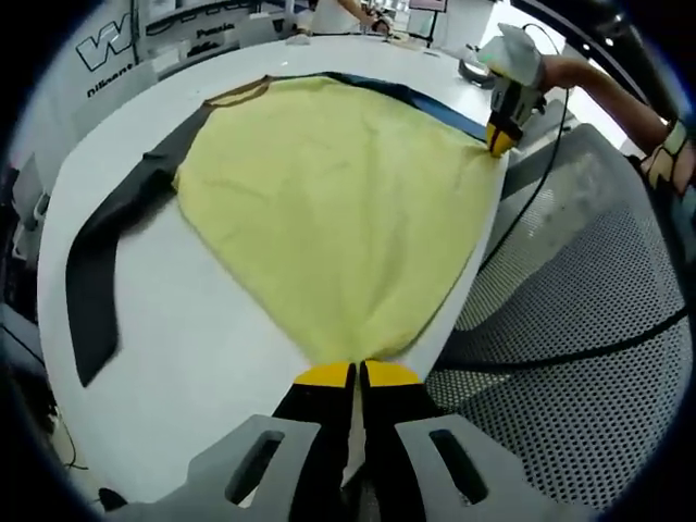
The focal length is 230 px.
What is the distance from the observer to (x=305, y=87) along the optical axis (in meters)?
0.297

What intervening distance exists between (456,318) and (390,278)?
5.5 cm

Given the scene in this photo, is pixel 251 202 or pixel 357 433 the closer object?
pixel 357 433

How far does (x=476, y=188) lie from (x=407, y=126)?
0.407 ft

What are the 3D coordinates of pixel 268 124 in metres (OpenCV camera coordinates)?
(-0.104, -0.167, 0.234)

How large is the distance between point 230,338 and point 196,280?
51 mm

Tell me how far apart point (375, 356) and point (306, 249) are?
3.30 inches

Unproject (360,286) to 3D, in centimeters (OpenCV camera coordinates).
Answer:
(0.5, 1.6, 14.8)

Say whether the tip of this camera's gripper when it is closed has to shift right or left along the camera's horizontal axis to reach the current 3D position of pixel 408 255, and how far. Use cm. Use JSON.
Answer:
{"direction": "right", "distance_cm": 4.3}

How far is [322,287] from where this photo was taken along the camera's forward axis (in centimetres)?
14.6

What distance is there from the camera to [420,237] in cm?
17.4

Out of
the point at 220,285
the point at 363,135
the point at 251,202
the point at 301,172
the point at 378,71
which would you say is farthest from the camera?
the point at 378,71

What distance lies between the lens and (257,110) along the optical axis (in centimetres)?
25.4

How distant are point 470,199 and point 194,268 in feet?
0.833

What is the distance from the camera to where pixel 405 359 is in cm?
13.1

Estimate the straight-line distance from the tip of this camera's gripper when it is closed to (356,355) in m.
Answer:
0.007

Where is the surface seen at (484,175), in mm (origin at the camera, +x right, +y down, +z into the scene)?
(162, -105, 237)

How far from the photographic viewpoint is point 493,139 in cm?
25.2

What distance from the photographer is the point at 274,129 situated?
22.7 cm

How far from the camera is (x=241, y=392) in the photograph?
108 mm

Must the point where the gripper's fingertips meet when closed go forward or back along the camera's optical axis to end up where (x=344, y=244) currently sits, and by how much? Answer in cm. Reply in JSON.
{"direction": "forward", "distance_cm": 3.8}

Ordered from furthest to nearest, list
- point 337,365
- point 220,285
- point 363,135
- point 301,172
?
point 363,135 → point 301,172 → point 220,285 → point 337,365

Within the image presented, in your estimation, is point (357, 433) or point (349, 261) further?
point (349, 261)

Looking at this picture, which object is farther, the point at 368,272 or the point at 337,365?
the point at 368,272

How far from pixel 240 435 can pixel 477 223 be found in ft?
0.745

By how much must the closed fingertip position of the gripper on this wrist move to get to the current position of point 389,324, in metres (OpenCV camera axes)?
(0.025, -0.011, 0.014)

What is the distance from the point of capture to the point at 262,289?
0.458ft
